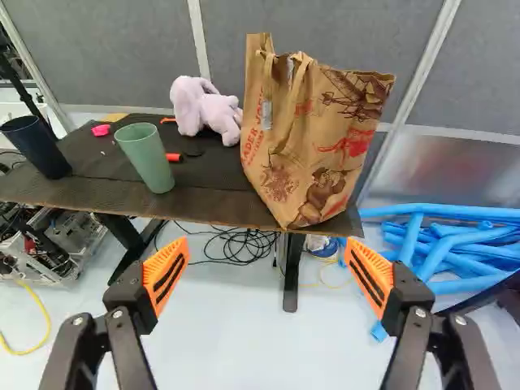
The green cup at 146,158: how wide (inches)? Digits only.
3.3
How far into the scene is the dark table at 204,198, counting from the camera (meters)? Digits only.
0.530
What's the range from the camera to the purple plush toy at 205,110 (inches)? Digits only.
26.9
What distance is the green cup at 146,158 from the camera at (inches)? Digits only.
18.0
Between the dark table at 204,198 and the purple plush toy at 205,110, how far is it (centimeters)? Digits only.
35.1
